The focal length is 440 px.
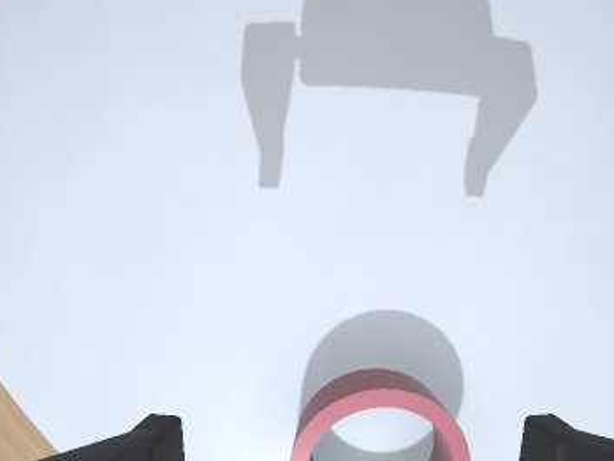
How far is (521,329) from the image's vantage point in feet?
0.799

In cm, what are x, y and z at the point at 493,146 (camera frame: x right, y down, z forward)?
(11.4, -5.4, 25.6)

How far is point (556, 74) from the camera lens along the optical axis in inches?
10.18

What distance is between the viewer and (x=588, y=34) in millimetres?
261

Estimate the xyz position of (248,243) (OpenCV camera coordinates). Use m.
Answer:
(-0.034, 0.007, 0.258)

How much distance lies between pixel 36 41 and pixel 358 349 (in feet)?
1.083

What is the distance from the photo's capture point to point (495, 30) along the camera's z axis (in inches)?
10.39

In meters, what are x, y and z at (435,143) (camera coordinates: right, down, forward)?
(0.077, -0.054, 0.258)

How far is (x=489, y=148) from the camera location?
0.839 feet

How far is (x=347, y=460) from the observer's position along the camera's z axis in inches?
9.52

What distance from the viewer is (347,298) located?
0.826ft

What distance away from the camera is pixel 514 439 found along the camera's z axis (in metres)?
0.236

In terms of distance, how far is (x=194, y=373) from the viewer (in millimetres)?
252
